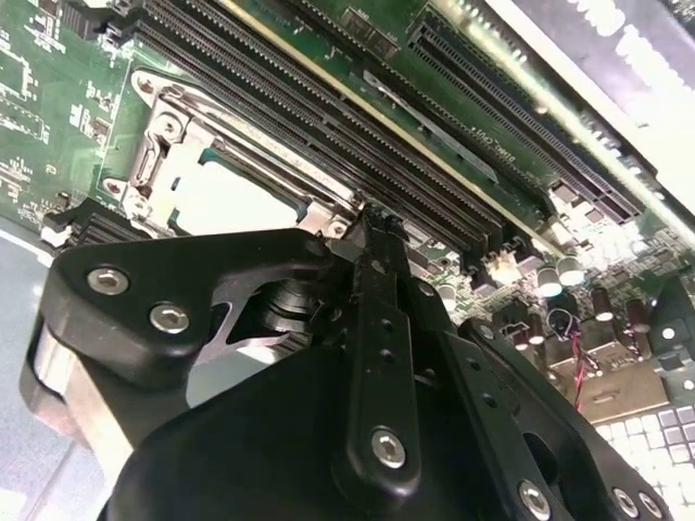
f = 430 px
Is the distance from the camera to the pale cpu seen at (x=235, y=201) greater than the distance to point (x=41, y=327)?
yes
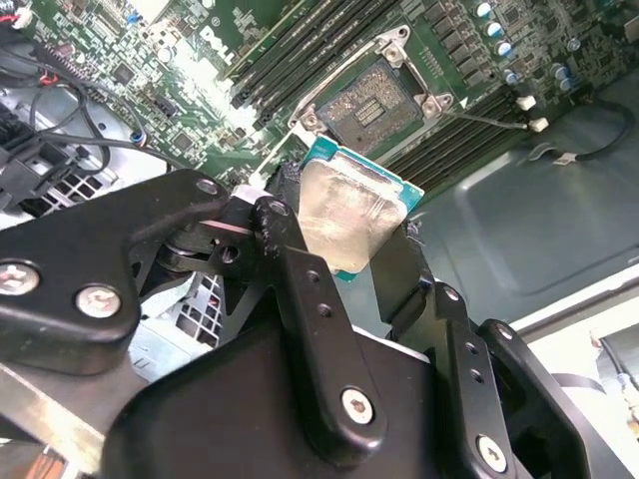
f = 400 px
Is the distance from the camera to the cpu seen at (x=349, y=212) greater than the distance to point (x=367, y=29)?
no
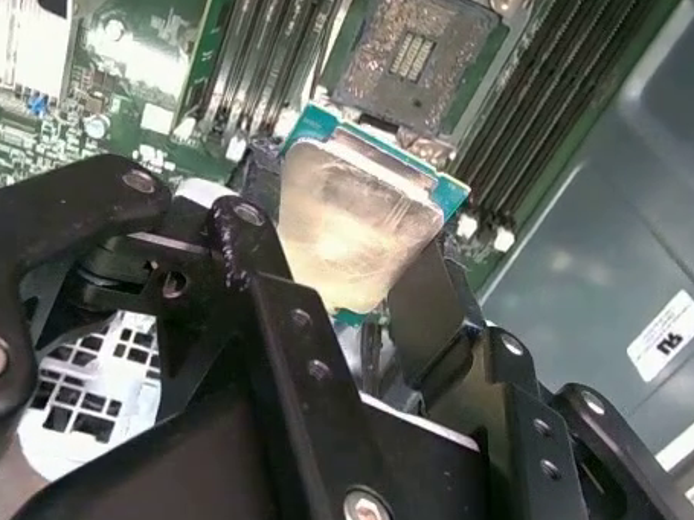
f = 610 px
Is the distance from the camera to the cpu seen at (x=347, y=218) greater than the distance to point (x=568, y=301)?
no
